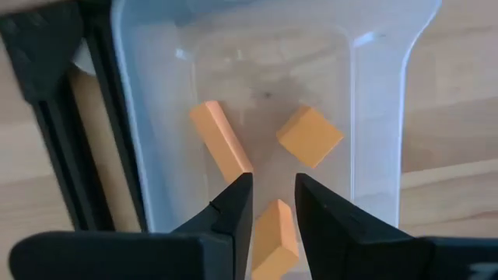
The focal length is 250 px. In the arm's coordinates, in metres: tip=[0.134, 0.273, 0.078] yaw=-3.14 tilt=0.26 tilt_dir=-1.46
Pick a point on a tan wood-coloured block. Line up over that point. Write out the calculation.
Tan wood-coloured block: at (308, 136)
Going straight down, the gripper lands at: (267, 155)
Error right in the picture ~ 0.027 m
Error up in the picture ~ 0.018 m
Picture right, in the arm's axes = (cos(yaw), sin(yaw)) = (cos(-3.14), sin(-3.14)) = (-1.000, -0.002)
Picture up, in the arm's axes = (-sin(yaw), cos(yaw)) = (0.002, -1.000)
Move = error right * picture right + error up * picture up = 0.027 * (-1.000, -0.002) + 0.018 * (0.002, -1.000) = (-0.027, -0.018) m
New position = tip + move = (0.134, 0.273) + (-0.027, -0.018) = (0.107, 0.255) m
Distance to move = sqrt((-0.027)**2 + (-0.018)**2) = 0.032 m
Already lined up (within 0.02 m)? 0.032 >= 0.02, so no
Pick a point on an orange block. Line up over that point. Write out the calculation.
Orange block: at (208, 117)
Going straight down, the gripper lands at: (267, 155)
Error right in the picture ~ -0.042 m
Error up in the picture ~ 0.031 m
Picture right, in the arm's axes = (cos(yaw), sin(yaw)) = (cos(-3.14), sin(-3.14)) = (-1.000, -0.002)
Picture up, in the arm's axes = (-sin(yaw), cos(yaw)) = (0.002, -1.000)
Move = error right * picture right + error up * picture up = -0.042 * (-1.000, -0.002) + 0.031 * (0.002, -1.000) = (0.042, -0.031) m
New position = tip + move = (0.134, 0.273) + (0.042, -0.031) = (0.176, 0.242) m
Distance to move = sqrt(0.042**2 + (-0.031)**2) = 0.052 m
Already lined up (within 0.02 m)? 0.052 >= 0.02, so no
